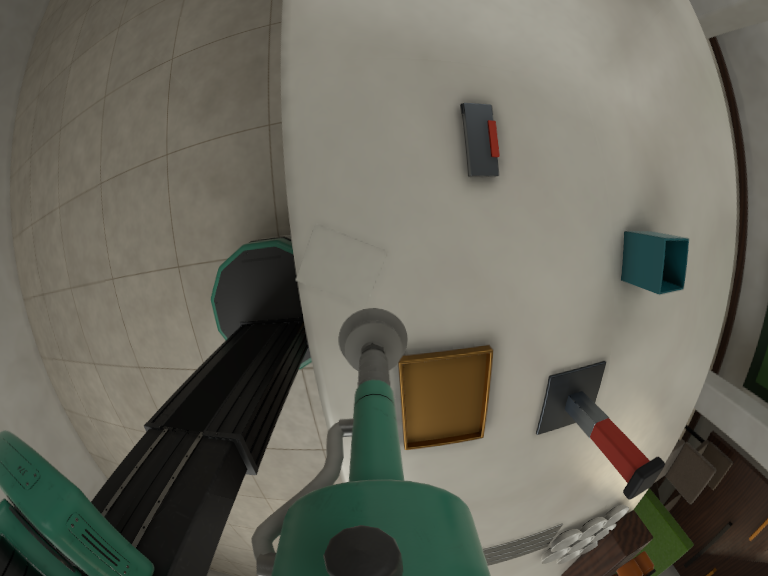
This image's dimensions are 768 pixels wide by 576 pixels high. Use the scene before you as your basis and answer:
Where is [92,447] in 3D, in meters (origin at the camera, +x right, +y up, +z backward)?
(-3.110, -1.702, -1.653)

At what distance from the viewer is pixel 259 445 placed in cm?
54.2

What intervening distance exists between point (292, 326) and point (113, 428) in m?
2.355

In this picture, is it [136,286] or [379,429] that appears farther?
[136,286]

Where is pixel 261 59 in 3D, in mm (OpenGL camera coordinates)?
(-590, 1101, -1022)

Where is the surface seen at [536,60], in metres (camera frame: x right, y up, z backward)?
(0.230, 0.343, -0.305)

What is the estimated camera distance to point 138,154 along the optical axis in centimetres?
108.7

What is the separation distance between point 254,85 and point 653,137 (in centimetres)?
149.7

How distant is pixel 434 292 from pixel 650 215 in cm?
44.8

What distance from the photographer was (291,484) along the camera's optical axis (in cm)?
167.5

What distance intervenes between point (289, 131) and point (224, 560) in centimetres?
454.4

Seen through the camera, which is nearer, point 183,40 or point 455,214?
point 455,214

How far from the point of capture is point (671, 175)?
0.350 meters

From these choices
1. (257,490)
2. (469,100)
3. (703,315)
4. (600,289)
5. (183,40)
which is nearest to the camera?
(469,100)

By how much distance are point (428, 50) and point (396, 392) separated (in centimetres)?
50.0

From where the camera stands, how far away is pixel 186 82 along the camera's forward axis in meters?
1.012

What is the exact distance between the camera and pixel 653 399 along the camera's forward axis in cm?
49.1

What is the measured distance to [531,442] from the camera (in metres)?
0.479

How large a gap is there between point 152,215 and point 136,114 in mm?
638

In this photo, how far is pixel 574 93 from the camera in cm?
31.8

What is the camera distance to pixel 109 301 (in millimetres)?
1286

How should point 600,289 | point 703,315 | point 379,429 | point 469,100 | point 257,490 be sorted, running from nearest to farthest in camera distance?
point 379,429 < point 469,100 < point 600,289 < point 703,315 < point 257,490

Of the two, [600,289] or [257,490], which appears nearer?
[600,289]
